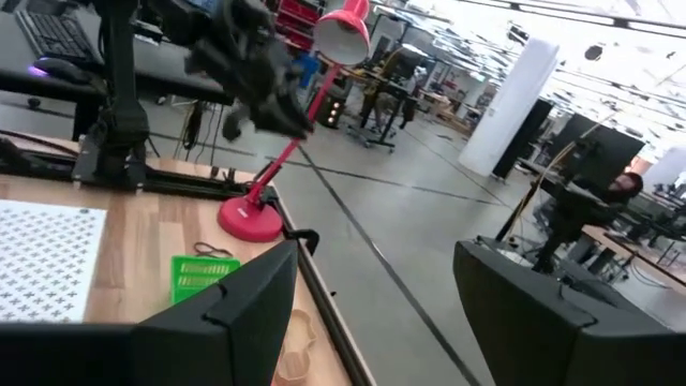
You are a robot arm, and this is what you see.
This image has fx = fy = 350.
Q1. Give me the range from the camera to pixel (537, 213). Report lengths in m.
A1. 3.67 metres

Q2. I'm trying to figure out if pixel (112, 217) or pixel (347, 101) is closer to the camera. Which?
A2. pixel (112, 217)

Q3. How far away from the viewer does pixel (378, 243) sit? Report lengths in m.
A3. 2.89 metres

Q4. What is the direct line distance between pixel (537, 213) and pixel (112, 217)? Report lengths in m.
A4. 3.92 metres

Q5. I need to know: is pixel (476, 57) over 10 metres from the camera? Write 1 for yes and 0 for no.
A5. 0

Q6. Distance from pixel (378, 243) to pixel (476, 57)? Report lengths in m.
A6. 4.24 metres

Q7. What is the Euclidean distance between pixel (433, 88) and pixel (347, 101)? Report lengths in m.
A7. 1.48 metres

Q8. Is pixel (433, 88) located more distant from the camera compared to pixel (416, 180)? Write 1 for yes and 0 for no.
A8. 1

